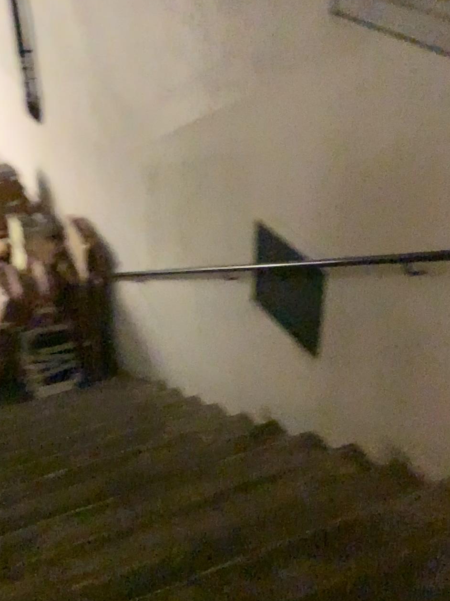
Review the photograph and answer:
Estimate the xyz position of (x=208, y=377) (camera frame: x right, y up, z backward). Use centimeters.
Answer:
(-9, -44, -435)

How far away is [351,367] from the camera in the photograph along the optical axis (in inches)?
122

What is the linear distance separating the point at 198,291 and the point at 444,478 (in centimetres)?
191

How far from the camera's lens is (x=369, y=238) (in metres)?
2.78

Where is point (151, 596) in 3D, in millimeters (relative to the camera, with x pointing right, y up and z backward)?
(-223, -900, -2322)

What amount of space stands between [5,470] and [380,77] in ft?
9.33

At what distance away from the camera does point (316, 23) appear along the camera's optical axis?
2698 mm

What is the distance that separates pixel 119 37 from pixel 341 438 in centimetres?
254

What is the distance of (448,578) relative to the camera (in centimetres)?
212

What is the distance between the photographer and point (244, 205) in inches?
139

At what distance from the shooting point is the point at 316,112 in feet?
9.35

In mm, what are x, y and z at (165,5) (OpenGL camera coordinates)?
(-285, 1421, -3656)

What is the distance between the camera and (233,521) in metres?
2.83

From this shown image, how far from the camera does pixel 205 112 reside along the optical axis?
142 inches

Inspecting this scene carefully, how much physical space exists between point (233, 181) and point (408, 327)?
123 cm

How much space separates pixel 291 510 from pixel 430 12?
177cm

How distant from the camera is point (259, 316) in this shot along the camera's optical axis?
3.71 meters

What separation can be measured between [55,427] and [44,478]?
0.94 m
